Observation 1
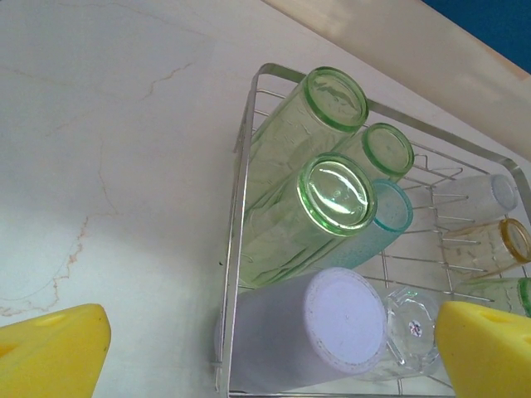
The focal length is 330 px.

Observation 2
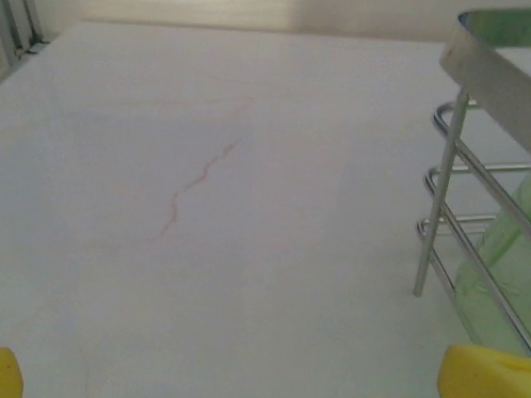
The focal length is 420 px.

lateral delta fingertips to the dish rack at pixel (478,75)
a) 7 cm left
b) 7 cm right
b)
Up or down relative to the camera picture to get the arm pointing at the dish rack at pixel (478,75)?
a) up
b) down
a)
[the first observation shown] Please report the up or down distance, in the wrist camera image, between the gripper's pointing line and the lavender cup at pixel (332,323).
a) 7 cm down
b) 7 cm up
a)
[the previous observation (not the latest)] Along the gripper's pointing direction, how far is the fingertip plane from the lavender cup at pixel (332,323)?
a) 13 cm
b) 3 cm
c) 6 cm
c)
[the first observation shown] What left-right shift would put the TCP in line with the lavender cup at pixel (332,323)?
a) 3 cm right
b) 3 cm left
a)
